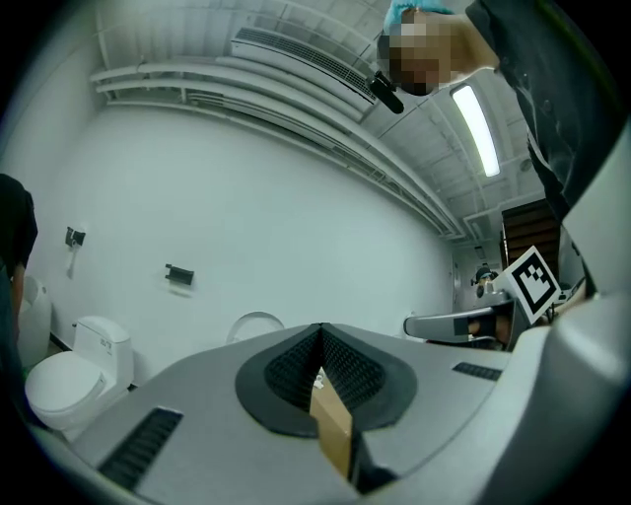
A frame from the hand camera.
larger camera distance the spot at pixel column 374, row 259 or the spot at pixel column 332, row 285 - the spot at pixel column 374, row 259
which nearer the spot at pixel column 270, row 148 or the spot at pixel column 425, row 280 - the spot at pixel column 270, row 148
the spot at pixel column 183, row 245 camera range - 2.7 ft
